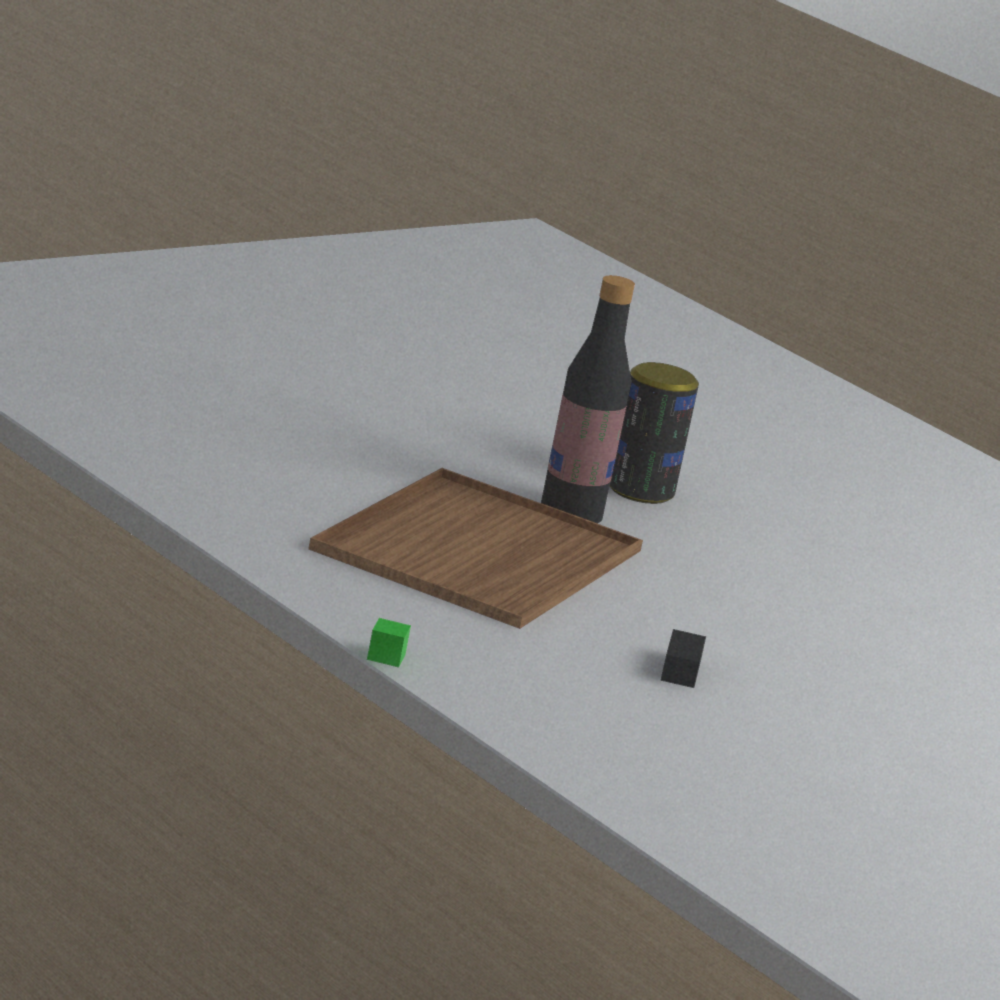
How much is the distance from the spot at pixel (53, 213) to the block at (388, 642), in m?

3.59

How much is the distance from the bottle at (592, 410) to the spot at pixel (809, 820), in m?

0.58

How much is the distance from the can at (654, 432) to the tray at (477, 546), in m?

0.25

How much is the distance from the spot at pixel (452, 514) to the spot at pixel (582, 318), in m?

0.65

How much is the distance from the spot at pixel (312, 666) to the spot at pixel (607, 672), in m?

1.85

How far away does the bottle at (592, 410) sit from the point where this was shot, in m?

3.30

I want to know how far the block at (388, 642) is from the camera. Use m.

2.97

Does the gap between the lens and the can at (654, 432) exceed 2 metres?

Yes.

